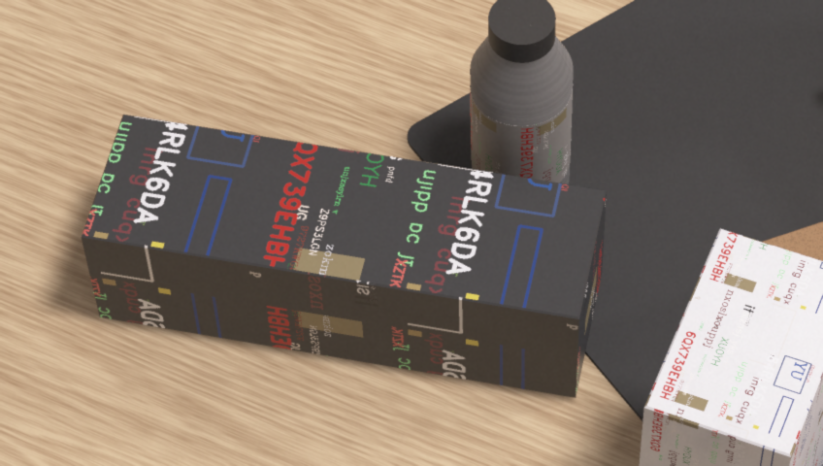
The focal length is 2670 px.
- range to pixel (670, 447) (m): 1.048
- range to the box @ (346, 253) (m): 1.179
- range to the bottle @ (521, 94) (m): 1.197
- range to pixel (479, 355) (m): 1.199
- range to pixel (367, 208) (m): 1.192
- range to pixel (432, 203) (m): 1.193
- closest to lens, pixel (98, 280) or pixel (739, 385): pixel (739, 385)
